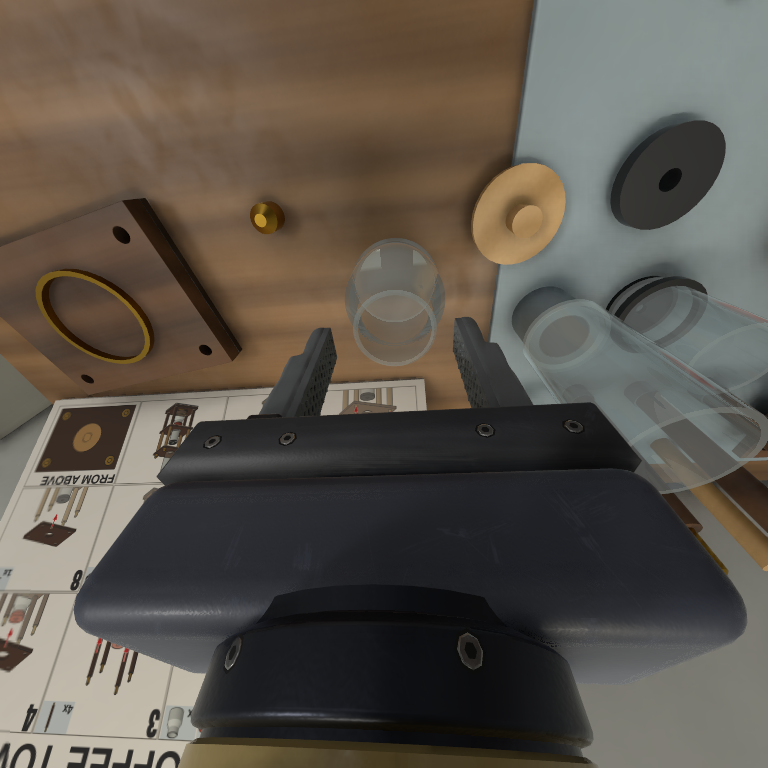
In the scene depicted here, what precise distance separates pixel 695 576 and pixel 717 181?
0.907ft

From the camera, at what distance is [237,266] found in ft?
0.778

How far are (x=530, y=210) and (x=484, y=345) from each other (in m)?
0.111

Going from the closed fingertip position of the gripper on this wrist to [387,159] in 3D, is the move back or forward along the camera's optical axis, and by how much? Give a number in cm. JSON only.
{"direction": "forward", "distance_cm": 3.0}

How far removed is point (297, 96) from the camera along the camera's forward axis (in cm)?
17.5

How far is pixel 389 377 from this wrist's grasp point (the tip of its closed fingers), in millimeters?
140

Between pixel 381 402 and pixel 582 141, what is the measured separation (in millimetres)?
238

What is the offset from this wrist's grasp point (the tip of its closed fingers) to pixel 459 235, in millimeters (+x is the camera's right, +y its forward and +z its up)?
(53, 56, 88)

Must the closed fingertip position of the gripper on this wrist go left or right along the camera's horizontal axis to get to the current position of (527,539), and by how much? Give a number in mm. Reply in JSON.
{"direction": "right", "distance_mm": 20}

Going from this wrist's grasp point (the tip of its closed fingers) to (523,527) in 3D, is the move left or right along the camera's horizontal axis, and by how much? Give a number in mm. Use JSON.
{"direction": "right", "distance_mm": 20}

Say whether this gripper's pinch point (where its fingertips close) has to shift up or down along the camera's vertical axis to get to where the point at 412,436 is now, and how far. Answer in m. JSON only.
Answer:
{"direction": "down", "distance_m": 0.039}

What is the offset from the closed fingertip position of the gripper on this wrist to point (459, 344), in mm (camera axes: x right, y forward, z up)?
(32, -22, -7)

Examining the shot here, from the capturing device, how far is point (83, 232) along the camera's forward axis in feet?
0.660

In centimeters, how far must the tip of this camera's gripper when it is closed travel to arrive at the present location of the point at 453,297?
11.3

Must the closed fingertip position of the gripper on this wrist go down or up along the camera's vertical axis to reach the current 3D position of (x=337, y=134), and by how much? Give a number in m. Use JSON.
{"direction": "up", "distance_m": 0.136}

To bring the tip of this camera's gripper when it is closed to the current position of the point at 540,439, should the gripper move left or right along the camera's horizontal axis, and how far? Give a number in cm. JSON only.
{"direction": "right", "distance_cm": 3.1}

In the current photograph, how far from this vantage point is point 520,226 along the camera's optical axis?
0.180 meters

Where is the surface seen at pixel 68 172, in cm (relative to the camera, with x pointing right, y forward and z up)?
(-22.3, 20.2, 14.9)

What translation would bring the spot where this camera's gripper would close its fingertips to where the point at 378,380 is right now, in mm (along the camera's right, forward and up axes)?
(-11, 141, -22)

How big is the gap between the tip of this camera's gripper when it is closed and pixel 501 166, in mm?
145
